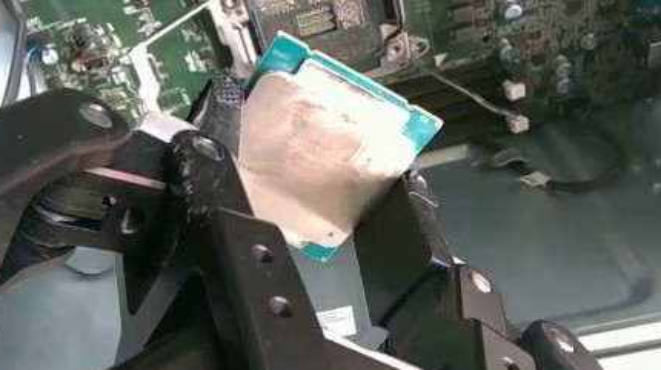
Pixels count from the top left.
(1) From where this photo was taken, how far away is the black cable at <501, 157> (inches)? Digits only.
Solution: 12.6
